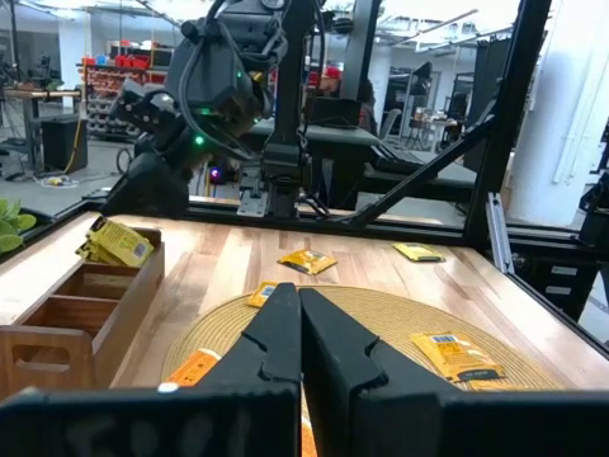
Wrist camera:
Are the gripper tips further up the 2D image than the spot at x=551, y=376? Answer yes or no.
yes
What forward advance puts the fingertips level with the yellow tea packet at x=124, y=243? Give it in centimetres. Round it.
35 centimeters
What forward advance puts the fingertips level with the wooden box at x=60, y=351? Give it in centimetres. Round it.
16 centimeters
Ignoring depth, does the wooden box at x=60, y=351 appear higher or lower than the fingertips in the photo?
lower
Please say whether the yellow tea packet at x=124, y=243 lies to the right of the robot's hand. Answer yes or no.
no
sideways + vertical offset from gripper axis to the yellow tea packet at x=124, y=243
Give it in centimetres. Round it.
left: 18 centimeters; down: 12 centimeters
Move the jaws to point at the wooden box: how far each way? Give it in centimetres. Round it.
left: 16 centimeters; down: 13 centimeters
